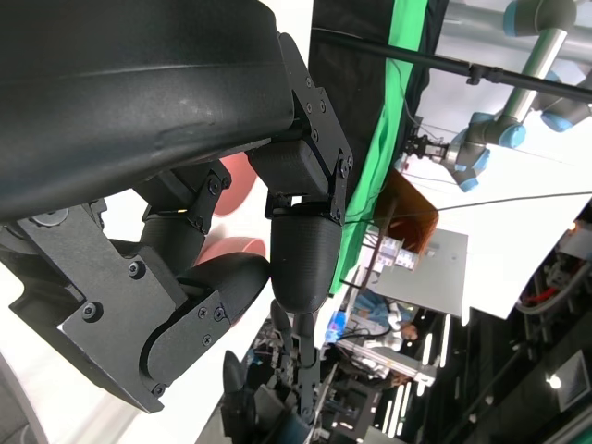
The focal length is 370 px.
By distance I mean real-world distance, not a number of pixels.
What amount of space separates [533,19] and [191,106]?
1469 mm

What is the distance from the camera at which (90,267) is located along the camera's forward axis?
7.2cm

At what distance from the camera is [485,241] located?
2105mm

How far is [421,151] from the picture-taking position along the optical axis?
1.348m

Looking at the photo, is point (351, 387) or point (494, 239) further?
point (351, 387)

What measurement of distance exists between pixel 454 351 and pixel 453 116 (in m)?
3.967

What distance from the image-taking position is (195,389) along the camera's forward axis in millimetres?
570

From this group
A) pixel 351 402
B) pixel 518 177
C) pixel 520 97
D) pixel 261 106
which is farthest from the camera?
pixel 351 402

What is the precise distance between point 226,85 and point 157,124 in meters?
0.018

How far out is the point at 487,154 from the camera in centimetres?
125.0

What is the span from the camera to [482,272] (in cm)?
220.6

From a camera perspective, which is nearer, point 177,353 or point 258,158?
point 177,353

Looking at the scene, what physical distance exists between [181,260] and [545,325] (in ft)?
15.692

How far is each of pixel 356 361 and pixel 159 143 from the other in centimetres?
301.9

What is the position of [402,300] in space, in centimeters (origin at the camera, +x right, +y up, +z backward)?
(41.0, -31.5, -147.3)

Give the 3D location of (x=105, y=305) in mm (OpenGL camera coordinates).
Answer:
(-40, -17, -75)

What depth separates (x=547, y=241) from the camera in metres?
2.005

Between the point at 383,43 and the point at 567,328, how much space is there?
4.176 meters

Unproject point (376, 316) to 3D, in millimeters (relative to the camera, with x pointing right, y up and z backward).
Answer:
(557, -696, -2684)

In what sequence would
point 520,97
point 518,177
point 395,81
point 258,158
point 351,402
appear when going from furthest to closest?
point 351,402
point 518,177
point 520,97
point 395,81
point 258,158

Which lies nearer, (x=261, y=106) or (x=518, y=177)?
(x=261, y=106)

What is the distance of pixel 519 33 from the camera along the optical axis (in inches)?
48.41

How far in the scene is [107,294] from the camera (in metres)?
0.075
